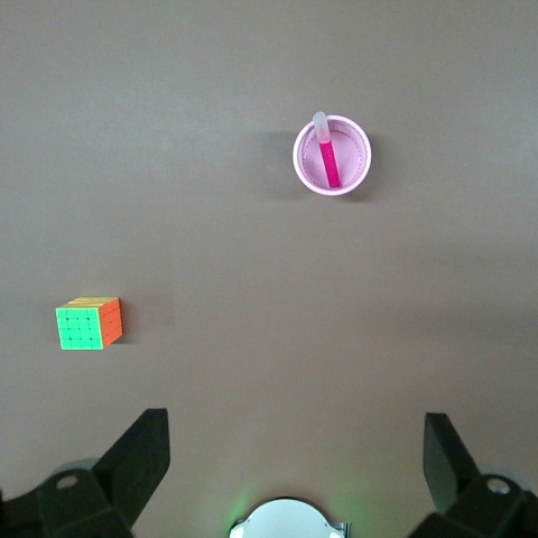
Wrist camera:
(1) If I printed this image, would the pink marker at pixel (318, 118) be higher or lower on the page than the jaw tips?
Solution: higher
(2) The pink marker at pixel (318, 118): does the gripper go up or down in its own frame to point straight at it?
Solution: up
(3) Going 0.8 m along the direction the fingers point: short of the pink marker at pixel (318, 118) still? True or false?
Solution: false
